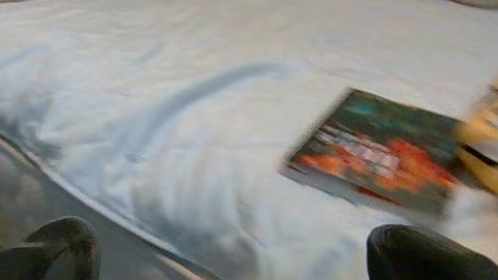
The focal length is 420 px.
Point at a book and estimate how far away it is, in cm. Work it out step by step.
Pixel: (375, 150)
Edges: (310, 132), (454, 175)
Size in pixels = sqrt((454 - 310)**2 + (175 - 132)**2) = 150 px
Actual size ~ 13.6 cm
Distance = focal length * actual size / size in pixels = 420 * 13.6 / 150 = 38.1 cm
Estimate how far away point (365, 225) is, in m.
0.331
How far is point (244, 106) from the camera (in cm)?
48.7
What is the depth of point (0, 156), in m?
0.568
